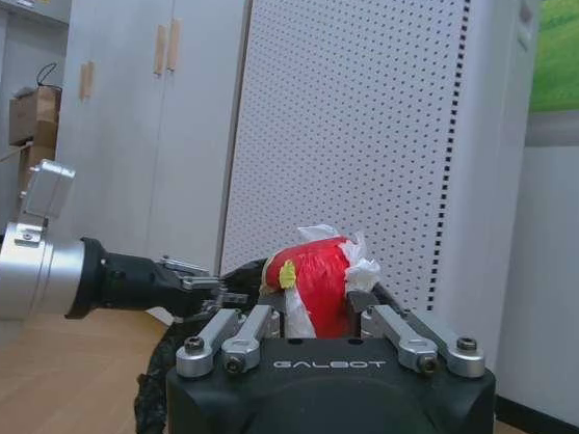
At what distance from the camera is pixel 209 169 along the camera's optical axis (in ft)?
3.56

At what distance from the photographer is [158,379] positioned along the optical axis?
362mm

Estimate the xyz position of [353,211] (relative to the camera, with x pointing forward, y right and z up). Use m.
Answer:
(0.695, 0.110, 0.009)

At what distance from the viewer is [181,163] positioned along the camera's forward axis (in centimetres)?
119.1

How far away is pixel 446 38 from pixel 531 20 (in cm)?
25.3

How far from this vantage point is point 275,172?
83.9cm

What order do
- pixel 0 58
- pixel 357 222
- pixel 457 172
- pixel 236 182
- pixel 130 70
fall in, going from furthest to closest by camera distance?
pixel 0 58 → pixel 130 70 → pixel 236 182 → pixel 357 222 → pixel 457 172

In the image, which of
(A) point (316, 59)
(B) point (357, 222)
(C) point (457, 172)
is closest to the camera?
(C) point (457, 172)

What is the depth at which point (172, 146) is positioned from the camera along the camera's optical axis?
1.24 m

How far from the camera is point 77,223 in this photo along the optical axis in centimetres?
180.1

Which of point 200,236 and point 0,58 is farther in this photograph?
point 0,58

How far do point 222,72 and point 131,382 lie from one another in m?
0.81

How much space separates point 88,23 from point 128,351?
59.96 inches

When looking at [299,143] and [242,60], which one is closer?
[299,143]

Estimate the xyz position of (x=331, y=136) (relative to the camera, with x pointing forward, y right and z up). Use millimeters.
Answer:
(740, 76, 147)

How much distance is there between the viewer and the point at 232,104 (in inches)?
40.51

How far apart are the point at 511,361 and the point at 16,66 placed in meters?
2.82

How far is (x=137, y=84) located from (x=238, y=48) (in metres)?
0.58

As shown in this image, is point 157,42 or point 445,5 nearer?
point 445,5

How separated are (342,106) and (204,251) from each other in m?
0.56

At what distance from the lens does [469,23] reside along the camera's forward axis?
1.896 feet

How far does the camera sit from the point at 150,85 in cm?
136.5

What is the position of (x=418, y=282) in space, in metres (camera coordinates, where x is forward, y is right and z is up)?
(0.607, 0.193, -0.099)
